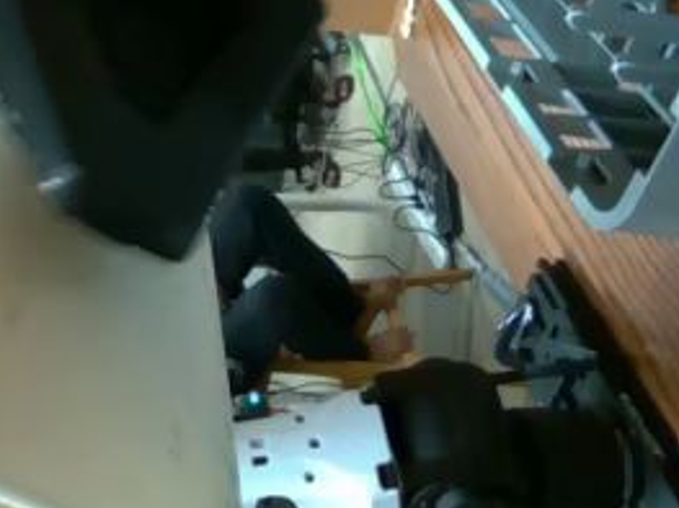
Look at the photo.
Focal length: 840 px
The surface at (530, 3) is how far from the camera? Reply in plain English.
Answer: The camera is 56.0cm from the surface at (530, 3).
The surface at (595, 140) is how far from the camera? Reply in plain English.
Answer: The camera is 44.7cm from the surface at (595, 140).
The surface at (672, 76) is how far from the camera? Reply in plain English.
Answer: The camera is 48.0cm from the surface at (672, 76).
